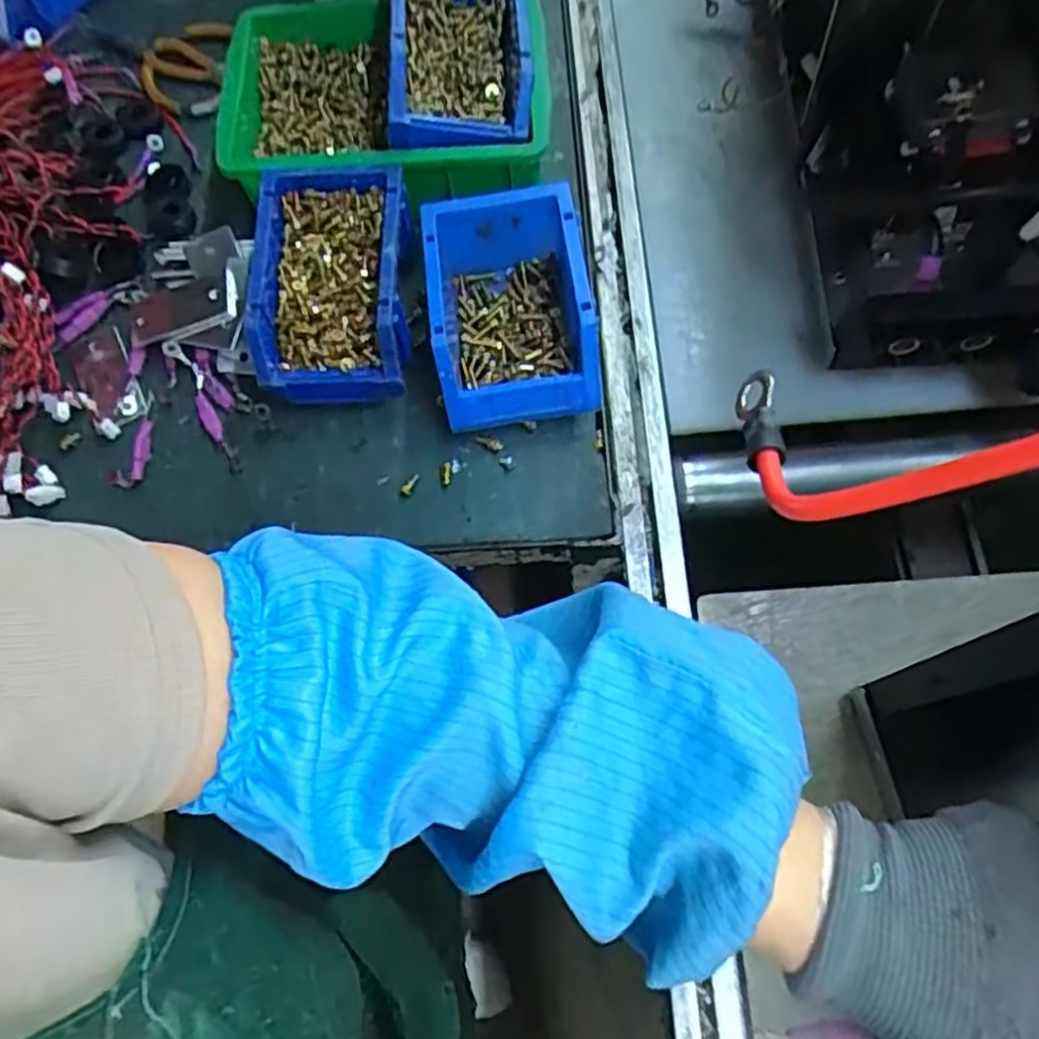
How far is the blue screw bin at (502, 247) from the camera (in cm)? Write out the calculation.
Edges: (492, 193), (528, 420)
Physical size ≈ 16.8 cm
Size in pixels = √((528 - 492)² + (420 - 193)²) = 230 px
Focal length ≈ 740 px
Distance from the camera = focal length · physical size / size in pixels = 740 · 16.8 / 230 = 54.1 cm
